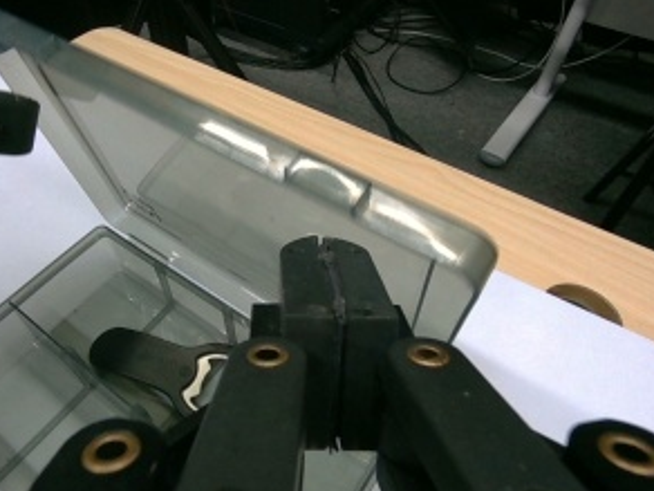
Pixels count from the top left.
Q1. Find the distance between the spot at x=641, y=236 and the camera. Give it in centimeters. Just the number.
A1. 123.7

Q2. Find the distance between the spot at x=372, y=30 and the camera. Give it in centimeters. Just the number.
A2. 176.6

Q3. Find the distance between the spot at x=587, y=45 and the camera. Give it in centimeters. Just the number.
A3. 162.3

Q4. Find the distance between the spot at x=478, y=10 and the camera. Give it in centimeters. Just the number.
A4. 165.0

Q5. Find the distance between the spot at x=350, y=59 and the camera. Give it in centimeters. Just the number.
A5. 163.2

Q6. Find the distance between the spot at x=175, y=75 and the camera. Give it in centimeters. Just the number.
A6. 47.8

